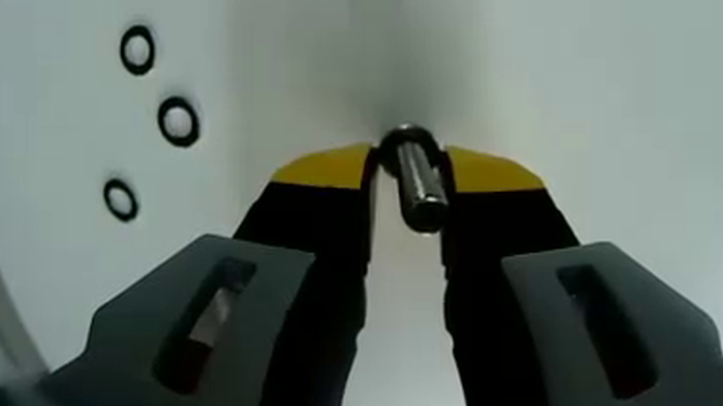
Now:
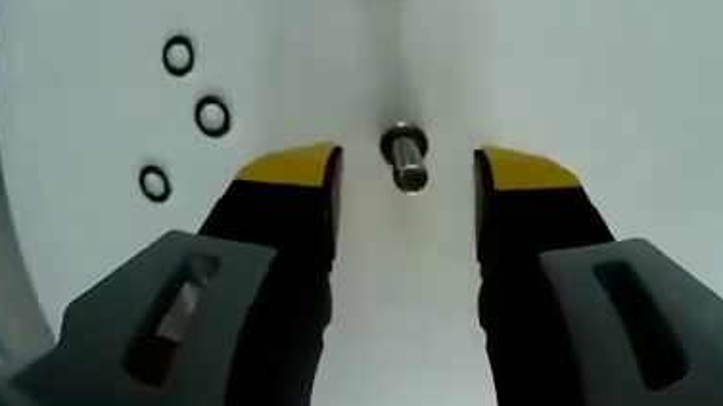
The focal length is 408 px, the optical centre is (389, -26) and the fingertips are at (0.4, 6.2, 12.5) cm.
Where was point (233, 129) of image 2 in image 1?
[202, 137]
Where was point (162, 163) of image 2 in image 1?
[126, 177]
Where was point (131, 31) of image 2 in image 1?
[87, 23]
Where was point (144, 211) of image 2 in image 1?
[113, 230]
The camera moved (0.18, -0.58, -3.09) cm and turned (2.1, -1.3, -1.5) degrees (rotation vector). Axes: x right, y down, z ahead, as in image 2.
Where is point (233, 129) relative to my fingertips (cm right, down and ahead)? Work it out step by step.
In image 1: (202, 137)
Lens distortion: too large to triangulate
Depth ≈ 15.8 cm
Right of the camera ≈ -6.7 cm
Down from the camera ≈ 6.7 cm
Offset = (right, down, depth) − fingertips = (-6.7, 6.7, 15.8) − (0.4, 6.2, 12.5) = (-7.1, 0.5, 3.3) cm
Between the fingers? no
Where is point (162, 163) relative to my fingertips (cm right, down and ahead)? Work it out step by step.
In image 1: (126, 177)
Lens distortion: too large to triangulate
Depth ≈ 15.2 cm
Right of the camera ≈ -10.5 cm
Down from the camera ≈ 8.8 cm
Offset = (right, down, depth) − fingertips = (-10.5, 8.8, 15.2) − (0.4, 6.2, 12.5) = (-10.9, 2.6, 2.7) cm
Between the fingers? no
